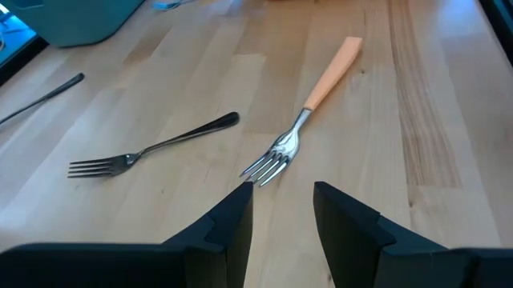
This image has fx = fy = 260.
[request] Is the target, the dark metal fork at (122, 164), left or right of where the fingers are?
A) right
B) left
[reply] B
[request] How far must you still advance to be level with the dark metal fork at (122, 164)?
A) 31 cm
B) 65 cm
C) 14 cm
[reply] C
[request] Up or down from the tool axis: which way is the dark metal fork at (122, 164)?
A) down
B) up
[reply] A
